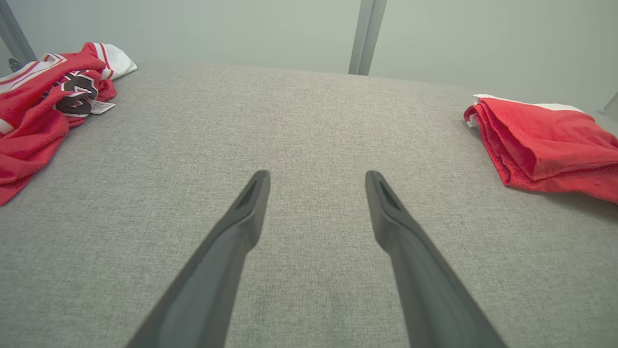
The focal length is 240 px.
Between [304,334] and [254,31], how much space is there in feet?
2.19

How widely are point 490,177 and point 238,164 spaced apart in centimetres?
24.6

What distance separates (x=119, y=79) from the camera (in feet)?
1.08

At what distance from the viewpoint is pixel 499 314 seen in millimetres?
154

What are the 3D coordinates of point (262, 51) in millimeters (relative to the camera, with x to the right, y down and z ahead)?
(-126, -333, 636)

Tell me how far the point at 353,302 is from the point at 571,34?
3.247ft

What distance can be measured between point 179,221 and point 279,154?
4.05 inches

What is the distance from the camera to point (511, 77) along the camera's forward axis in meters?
0.71

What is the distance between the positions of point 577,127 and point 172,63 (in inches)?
20.93

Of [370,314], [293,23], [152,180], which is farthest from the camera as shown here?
[293,23]

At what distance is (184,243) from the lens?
167mm

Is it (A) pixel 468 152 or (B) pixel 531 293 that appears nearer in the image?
(B) pixel 531 293

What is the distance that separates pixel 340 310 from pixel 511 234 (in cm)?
15.8

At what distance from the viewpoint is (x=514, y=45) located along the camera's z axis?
2.124 feet

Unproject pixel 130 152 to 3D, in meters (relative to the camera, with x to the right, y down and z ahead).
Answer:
(-0.167, -0.020, 0.219)

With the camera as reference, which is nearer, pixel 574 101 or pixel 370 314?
pixel 370 314

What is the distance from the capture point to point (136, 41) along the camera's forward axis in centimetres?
59.6

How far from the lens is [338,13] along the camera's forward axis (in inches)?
23.14

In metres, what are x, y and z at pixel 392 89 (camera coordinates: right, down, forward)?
(0.130, -0.131, 0.367)

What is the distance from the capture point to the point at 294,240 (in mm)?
175

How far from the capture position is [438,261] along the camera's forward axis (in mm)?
68

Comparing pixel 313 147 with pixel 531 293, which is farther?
pixel 313 147

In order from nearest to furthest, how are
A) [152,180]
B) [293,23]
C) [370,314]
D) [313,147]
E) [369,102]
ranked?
[370,314]
[152,180]
[313,147]
[369,102]
[293,23]
